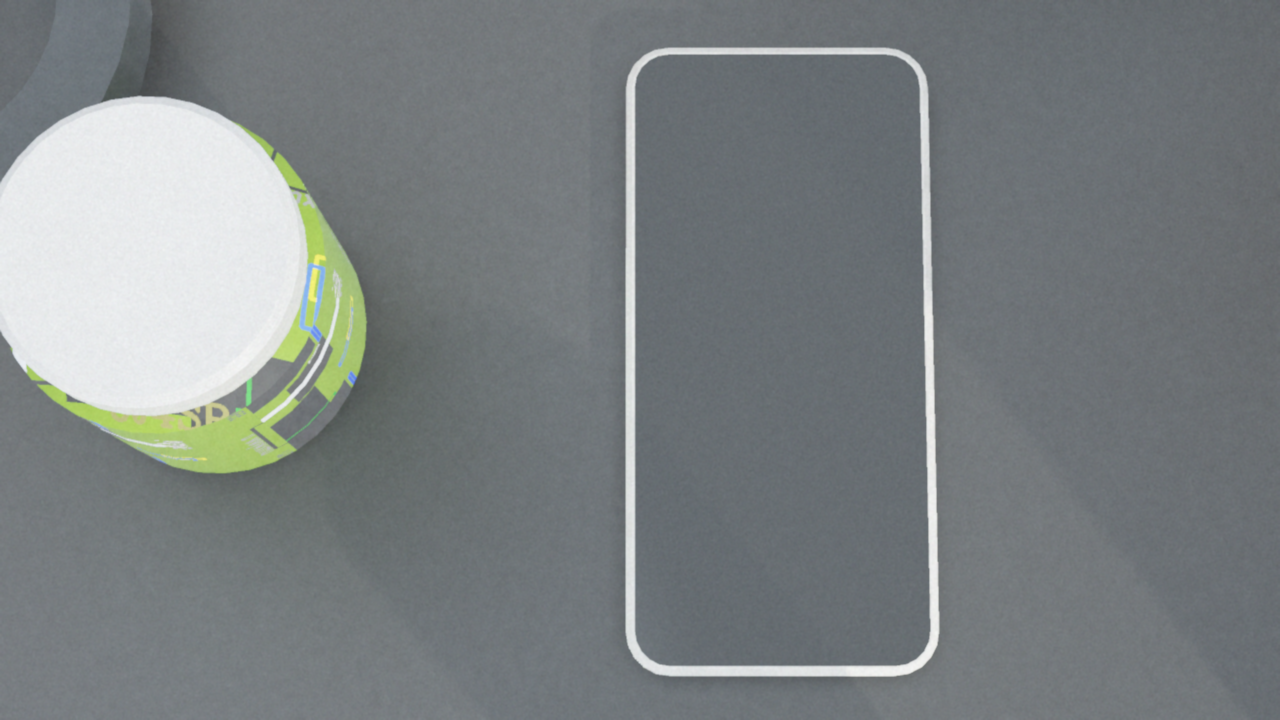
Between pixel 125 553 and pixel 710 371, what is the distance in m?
0.15

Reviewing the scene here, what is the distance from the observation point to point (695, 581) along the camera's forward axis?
551 millimetres

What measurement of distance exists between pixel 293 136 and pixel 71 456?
9.4 cm

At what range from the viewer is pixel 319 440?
1.852 ft

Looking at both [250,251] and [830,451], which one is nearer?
[250,251]

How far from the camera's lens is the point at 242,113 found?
57.7 cm

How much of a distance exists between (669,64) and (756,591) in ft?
0.42

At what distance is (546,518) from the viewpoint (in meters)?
0.56

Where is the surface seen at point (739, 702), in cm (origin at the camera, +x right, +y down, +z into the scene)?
(2.3, 8.1, 55.5)

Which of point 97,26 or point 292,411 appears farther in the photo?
point 97,26

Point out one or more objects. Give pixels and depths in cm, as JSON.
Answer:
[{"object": "jar", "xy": [177, 285], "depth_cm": 46.9}]

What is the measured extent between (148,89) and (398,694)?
160 millimetres

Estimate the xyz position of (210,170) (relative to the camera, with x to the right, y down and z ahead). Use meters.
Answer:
(-0.086, -0.038, 0.473)

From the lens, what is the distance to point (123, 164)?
473 millimetres

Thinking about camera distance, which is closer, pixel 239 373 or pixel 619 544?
pixel 239 373

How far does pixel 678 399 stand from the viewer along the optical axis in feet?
1.83

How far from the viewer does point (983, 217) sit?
0.57 metres

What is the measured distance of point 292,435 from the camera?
1.774 ft
